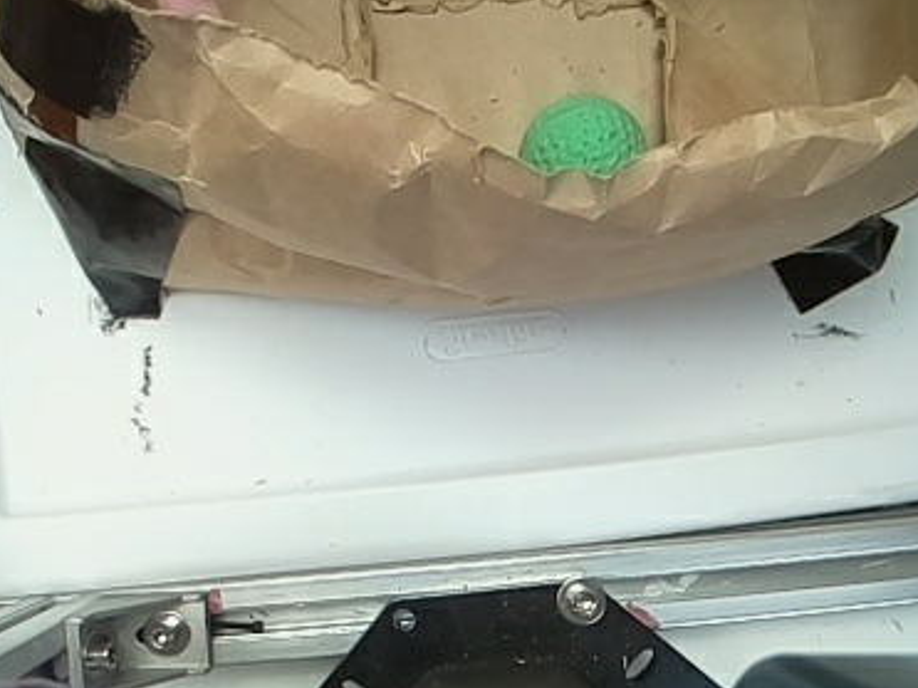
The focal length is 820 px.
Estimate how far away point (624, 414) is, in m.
0.28
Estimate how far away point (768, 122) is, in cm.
14.9
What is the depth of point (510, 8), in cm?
27.5
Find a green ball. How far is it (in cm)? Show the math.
Location: (590, 137)
Edge pixels: (525, 137), (644, 137)
Size in the image = 644 - 525 = 119 px
Physical size ≈ 3.5 cm
Distance from the camera = focal length · physical size / size in the image = 820 · 3.5 / 119 = 24.1 cm
